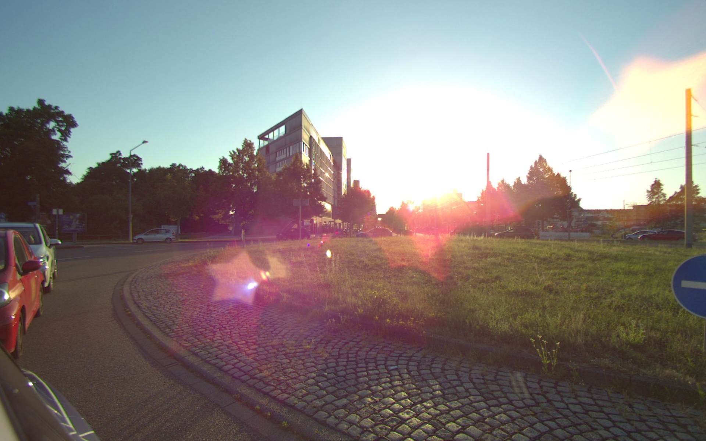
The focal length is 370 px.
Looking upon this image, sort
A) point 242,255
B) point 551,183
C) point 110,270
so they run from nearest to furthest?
point 110,270 → point 242,255 → point 551,183

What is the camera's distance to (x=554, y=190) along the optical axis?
64242 millimetres

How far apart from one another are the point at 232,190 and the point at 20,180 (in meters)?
23.4

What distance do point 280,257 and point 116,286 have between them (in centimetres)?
589

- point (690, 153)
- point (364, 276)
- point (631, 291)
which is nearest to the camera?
point (631, 291)

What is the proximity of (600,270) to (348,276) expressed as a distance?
6.20 m

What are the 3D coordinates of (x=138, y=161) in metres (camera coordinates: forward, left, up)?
(71.58, 40.79, 11.04)

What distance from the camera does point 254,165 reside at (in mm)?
49346

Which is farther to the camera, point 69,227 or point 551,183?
point 551,183

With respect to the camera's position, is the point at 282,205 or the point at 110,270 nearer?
the point at 110,270

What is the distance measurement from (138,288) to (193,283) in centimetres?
117

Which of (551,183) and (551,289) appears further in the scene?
(551,183)

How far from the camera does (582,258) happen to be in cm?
1144

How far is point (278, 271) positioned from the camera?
382 inches

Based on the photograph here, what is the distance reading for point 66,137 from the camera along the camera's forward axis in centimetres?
4256

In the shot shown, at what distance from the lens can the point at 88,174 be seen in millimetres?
62325

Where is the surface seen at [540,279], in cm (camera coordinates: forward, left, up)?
(759, -399, -121)

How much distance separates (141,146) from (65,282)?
32.9m

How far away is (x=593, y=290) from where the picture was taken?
635 cm

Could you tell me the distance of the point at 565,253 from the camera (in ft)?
41.2

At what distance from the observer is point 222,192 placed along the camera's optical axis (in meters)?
46.1

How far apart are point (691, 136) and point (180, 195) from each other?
143 feet

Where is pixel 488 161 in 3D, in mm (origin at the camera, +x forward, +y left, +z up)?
(36916, -14230, 5651)
